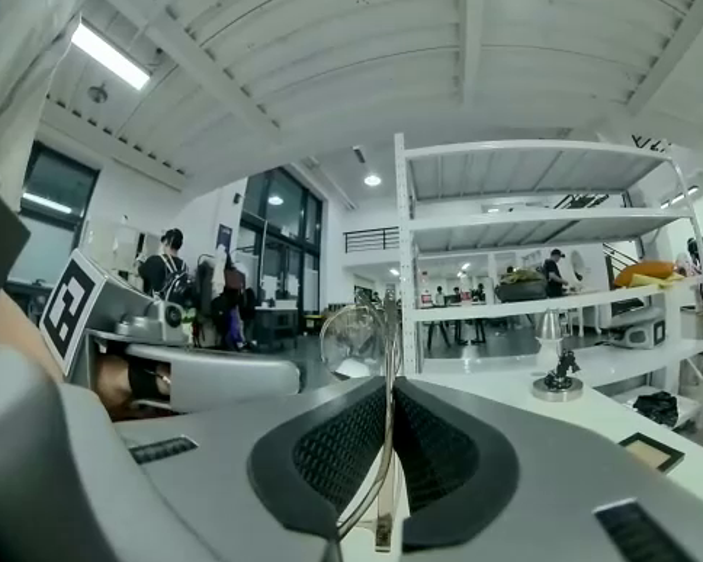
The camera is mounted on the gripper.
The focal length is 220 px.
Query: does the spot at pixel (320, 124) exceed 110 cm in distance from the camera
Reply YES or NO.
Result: YES
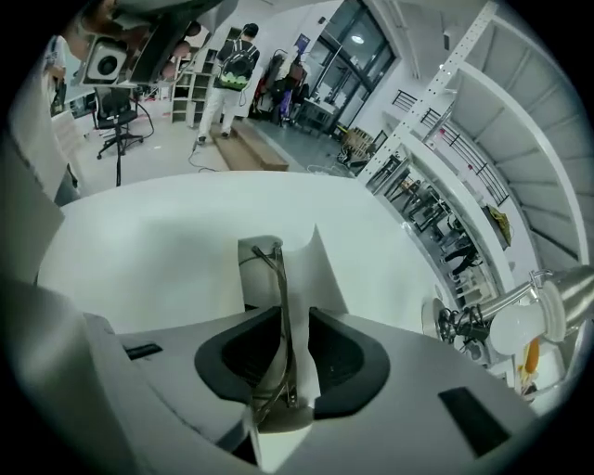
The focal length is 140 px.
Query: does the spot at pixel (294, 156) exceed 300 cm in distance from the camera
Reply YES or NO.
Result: NO
